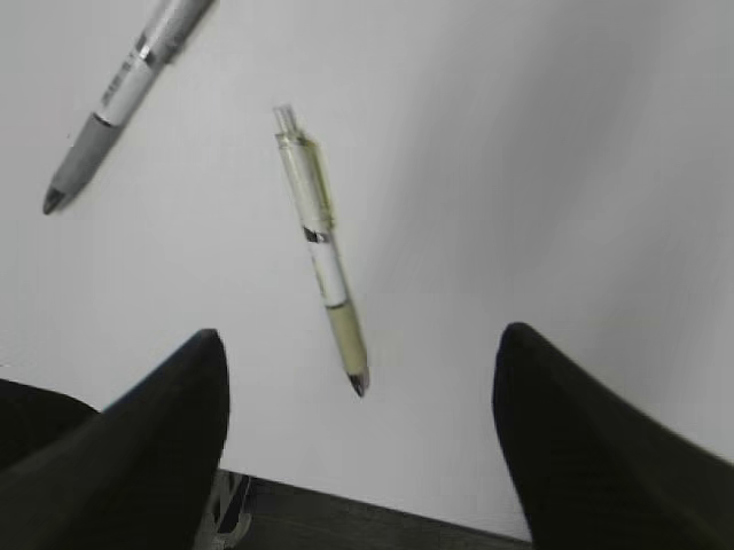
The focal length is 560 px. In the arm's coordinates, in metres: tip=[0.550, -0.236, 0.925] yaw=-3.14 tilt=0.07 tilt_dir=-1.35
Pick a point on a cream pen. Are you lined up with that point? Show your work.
Cream pen: pixel (321, 246)
Spot straight below the gripper: (363, 198)
Gap right in the image ≈ -0.019 m
Gap up in the image ≈ -0.021 m
Image right, in the arm's axes = (cos(yaw), sin(yaw)) = (cos(-3.14), sin(-3.14)) = (-1.000, -0.002)
Image up, in the arm's axes = (-sin(yaw), cos(yaw)) = (0.002, -1.000)
Move = gap right * image right + gap up * image up = -0.019 * (-1.000, -0.002) + (-0.021) * (0.002, -1.000) = (0.019, 0.021) m
New position = tip + move = (0.550, -0.236) + (0.019, 0.021) = (0.569, -0.215) m
Distance to move = sqrt(0.019^2 + 0.021^2) = 0.028 m
Lined up (within 0.02 m)? 0.028 >= 0.02, so no
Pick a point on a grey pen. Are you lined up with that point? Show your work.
Grey pen: pixel (120, 97)
Spot straight below the gripper: (363, 198)
Gap right in the image ≈ -0.099 m
Gap up in the image ≈ 0.044 m
Image right, in the arm's axes = (cos(yaw), sin(yaw)) = (cos(-3.14), sin(-3.14)) = (-1.000, -0.002)
Image up, in the arm's axes = (-sin(yaw), cos(yaw)) = (0.002, -1.000)
Move = gap right * image right + gap up * image up = -0.099 * (-1.000, -0.002) + 0.044 * (0.002, -1.000) = (0.099, -0.044) m
New position = tip + move = (0.550, -0.236) + (0.099, -0.044) = (0.649, -0.280) m
Distance to move = sqrt(0.099^2 + (-0.044)^2) = 0.108 m
Lined up (within 0.02 m)? 0.108 >= 0.02, so no
